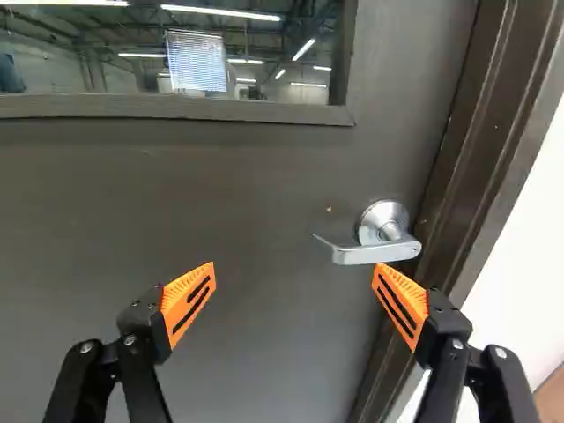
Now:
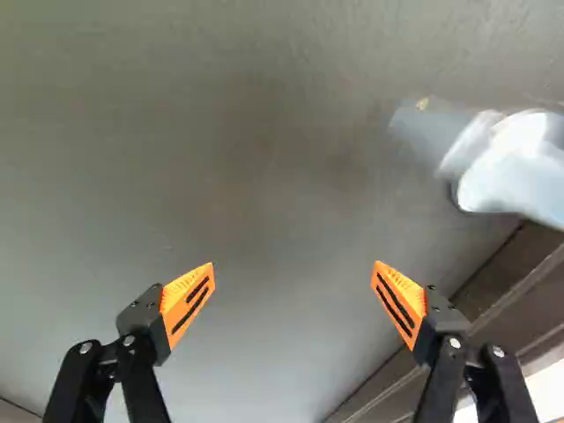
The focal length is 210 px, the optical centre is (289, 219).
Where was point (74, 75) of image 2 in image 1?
[168, 226]
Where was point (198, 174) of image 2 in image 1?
[226, 258]
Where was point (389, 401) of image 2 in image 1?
[378, 395]
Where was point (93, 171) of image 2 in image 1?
[170, 267]
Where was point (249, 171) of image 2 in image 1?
[253, 252]
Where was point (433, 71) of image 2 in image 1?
[329, 197]
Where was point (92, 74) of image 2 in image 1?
[177, 225]
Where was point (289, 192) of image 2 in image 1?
[274, 258]
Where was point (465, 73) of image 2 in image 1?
[343, 195]
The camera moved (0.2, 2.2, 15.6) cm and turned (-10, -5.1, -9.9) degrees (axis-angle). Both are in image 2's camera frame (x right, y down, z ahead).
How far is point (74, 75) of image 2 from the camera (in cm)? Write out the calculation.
Same point in image 1: (168, 226)
Lens distortion: too large to triangulate
Depth by eye ~ 12.0 cm
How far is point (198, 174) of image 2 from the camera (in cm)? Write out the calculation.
Same point in image 1: (226, 258)
Lens distortion: small
Without the rotation = (226, 258) rotated by (10, 5.1, 9.9) degrees = (244, 211)
Parallax in x = 244 - 198 = 46 px
Pixels from centre = 244 - 289 = -45 px
Depth = (focal length * move right - pixels from centre * move ahead) / parallax = (210 * 0.2 - (-45) * 15.6) / 46 = (42 - (-702)) / 46 = 744 / 46 = 16.2 cm
